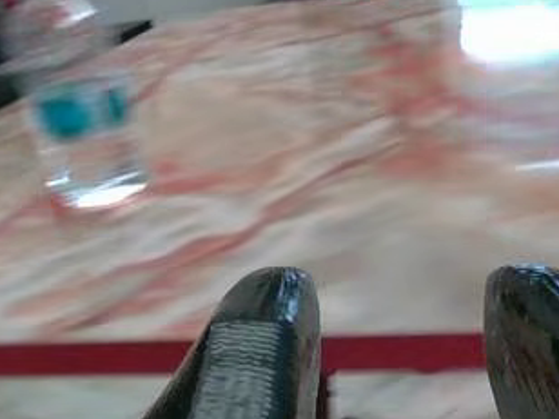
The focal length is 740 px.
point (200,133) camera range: 0.540 meters.
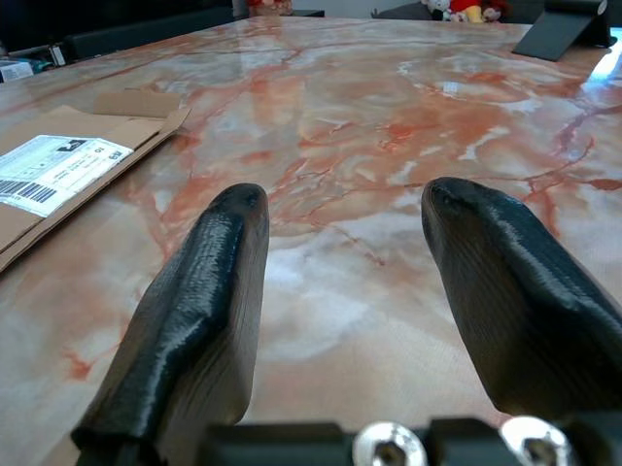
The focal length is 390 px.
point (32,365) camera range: 0.172 meters.
